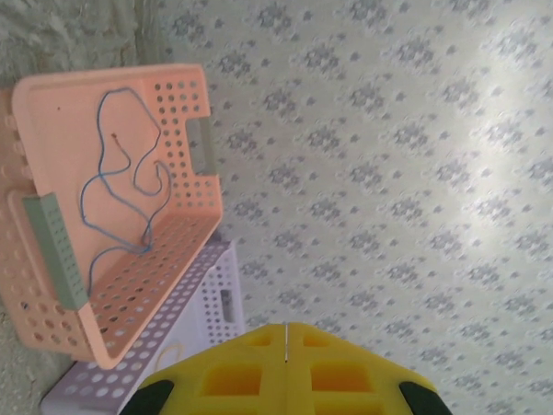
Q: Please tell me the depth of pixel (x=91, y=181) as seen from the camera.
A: Pixel (x=91, y=181) sits about 36.5 cm away.
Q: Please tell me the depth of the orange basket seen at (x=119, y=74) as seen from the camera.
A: The orange basket seen at (x=119, y=74) sits about 27.9 cm away.
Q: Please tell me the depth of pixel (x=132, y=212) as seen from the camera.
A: Pixel (x=132, y=212) sits about 43.5 cm away.
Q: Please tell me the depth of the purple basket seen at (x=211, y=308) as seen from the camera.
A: The purple basket seen at (x=211, y=308) sits about 62.3 cm away.
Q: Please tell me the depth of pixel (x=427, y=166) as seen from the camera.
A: Pixel (x=427, y=166) sits about 54.6 cm away.
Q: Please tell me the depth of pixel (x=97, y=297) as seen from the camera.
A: Pixel (x=97, y=297) sits about 34.7 cm away.
